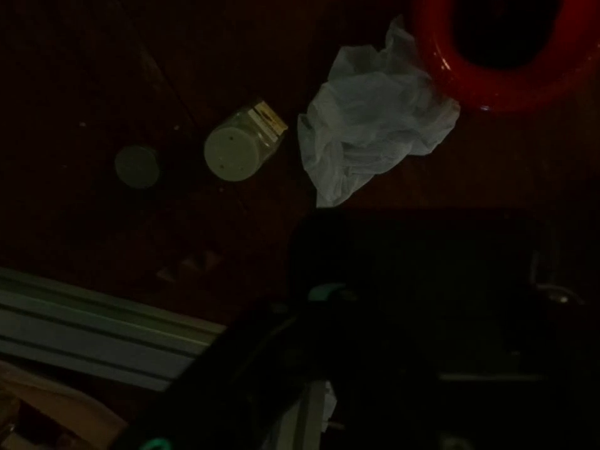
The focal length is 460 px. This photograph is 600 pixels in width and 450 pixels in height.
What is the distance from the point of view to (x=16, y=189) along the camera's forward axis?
483 mm

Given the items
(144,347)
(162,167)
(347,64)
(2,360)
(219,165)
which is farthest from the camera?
(2,360)

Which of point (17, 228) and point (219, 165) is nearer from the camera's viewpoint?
point (219, 165)

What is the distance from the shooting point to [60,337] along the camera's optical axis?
0.502 metres

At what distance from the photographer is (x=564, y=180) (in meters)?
0.417

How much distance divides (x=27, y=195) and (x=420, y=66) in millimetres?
401

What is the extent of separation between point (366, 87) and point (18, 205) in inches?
14.50

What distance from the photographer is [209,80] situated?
0.419 m

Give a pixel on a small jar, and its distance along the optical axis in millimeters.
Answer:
[232, 153], 334 millimeters

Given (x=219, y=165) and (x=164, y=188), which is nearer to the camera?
(x=219, y=165)

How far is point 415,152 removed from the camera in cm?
41.6

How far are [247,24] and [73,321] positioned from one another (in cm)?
34.2

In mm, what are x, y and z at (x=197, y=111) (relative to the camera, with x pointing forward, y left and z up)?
(432, 93, 104)

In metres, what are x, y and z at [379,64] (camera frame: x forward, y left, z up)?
(0.389, -0.068, 0.138)

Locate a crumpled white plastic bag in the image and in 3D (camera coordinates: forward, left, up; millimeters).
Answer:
[373,119], at (403, -66, 94)

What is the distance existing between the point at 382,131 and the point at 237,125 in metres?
0.142

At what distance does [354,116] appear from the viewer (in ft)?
1.326

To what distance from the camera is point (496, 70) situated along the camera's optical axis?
14.30 inches

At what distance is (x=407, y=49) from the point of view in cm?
38.1
